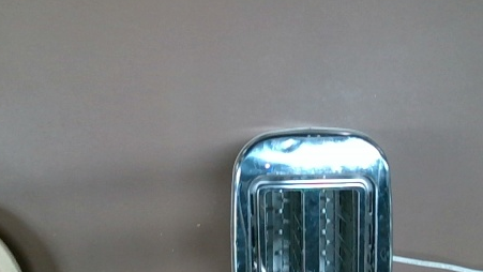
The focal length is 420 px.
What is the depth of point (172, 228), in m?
0.584
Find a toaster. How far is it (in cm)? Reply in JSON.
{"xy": [313, 248], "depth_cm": 39.6}
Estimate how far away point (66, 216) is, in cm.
59.1
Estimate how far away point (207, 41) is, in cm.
55.4
